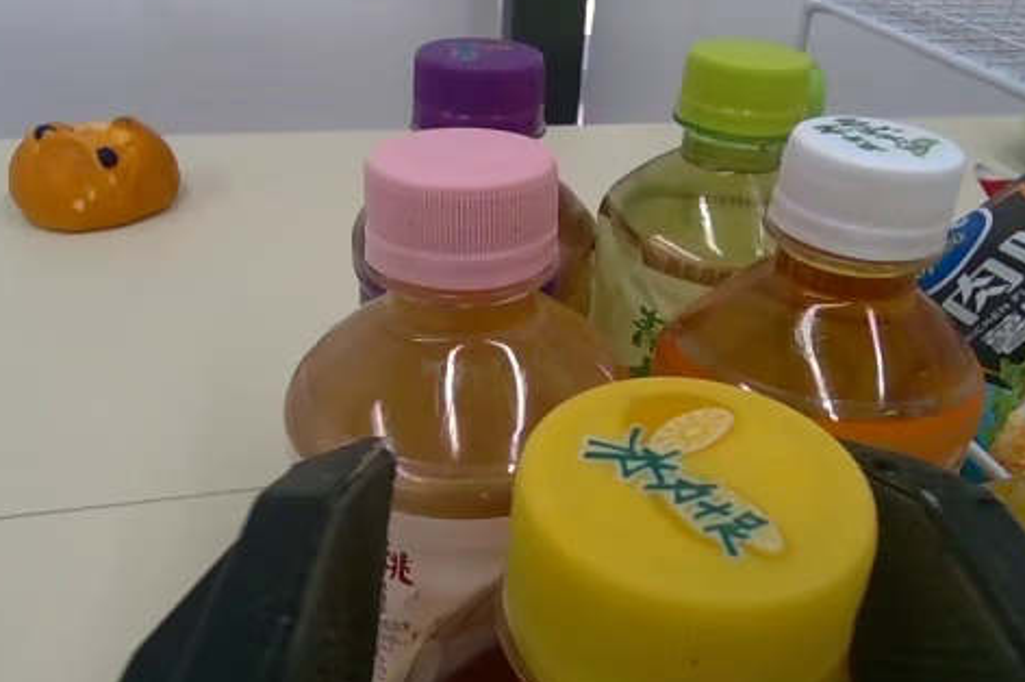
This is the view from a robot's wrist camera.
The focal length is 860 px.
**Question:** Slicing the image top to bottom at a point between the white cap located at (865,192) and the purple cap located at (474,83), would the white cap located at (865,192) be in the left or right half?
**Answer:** Right

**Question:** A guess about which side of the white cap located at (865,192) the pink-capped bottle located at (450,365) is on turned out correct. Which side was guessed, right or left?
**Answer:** Left

